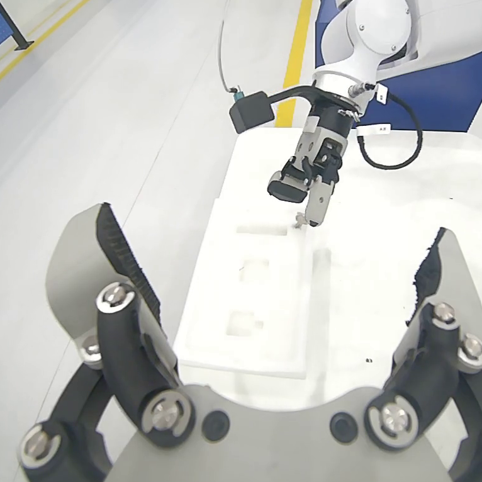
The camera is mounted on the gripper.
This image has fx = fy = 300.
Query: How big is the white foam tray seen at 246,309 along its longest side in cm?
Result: 28.6 centimetres.
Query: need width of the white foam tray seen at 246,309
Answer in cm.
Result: 19.4 centimetres.
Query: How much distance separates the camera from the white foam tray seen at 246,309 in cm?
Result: 47.6 centimetres.
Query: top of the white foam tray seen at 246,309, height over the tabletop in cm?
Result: 4.4 centimetres.
